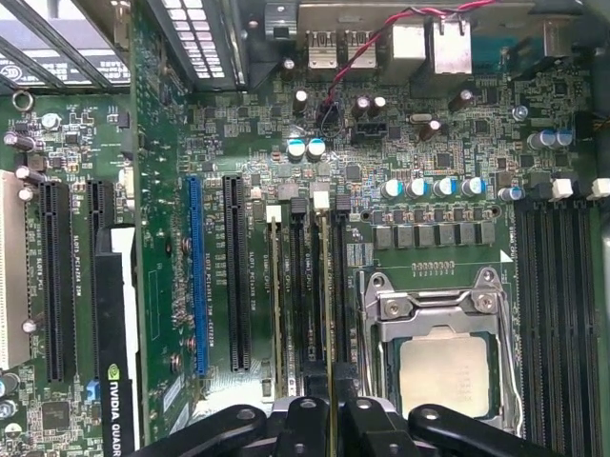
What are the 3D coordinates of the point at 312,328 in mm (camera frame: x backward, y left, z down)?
(-180, -4, 45)

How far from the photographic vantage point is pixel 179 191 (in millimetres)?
153

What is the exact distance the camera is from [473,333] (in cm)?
18.2

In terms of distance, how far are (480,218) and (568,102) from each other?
0.078 m

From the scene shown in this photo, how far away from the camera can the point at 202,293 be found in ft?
0.577

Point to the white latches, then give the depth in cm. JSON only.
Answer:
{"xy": [320, 200], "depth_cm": 16.5}

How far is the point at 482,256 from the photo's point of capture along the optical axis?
188mm

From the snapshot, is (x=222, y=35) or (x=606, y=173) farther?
(x=606, y=173)

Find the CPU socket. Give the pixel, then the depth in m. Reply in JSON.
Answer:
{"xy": [447, 361], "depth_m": 0.179}

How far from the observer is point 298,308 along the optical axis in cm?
18.0

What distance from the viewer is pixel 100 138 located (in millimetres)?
177

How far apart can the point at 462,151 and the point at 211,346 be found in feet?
0.512

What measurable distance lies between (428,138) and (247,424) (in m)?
0.152

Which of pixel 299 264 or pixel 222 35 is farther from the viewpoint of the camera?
pixel 299 264

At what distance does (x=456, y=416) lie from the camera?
0.107 metres

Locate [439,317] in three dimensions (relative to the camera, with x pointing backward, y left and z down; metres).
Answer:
(-0.181, -0.066, 0.040)

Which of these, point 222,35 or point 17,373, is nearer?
point 222,35

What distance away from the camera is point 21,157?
172mm

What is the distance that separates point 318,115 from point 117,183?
0.100 m
